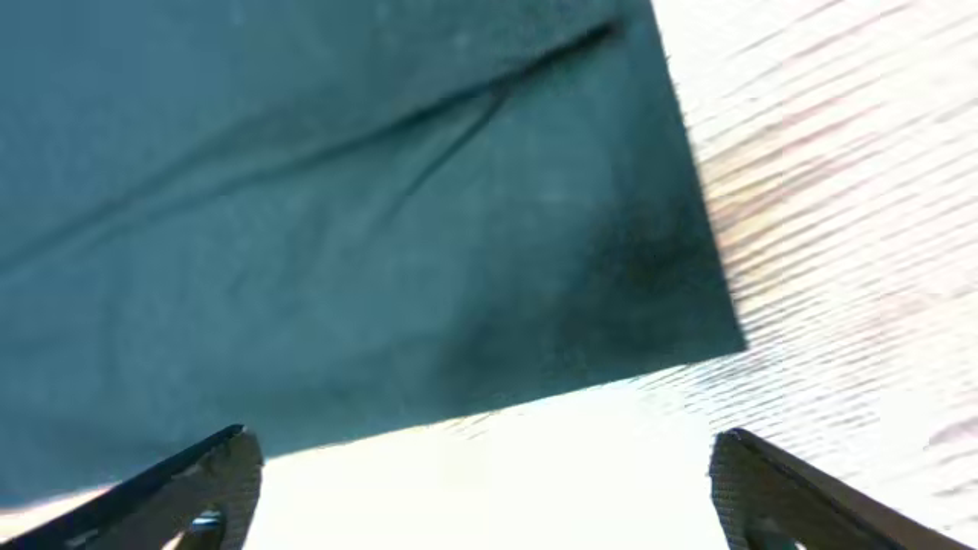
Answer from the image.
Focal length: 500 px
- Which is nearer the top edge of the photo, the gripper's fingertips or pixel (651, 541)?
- the gripper's fingertips
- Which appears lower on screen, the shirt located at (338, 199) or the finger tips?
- the finger tips
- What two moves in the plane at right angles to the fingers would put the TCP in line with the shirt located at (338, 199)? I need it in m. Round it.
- left by 0.06 m, then up by 0.02 m
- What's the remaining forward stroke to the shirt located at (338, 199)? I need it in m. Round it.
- 0.12 m
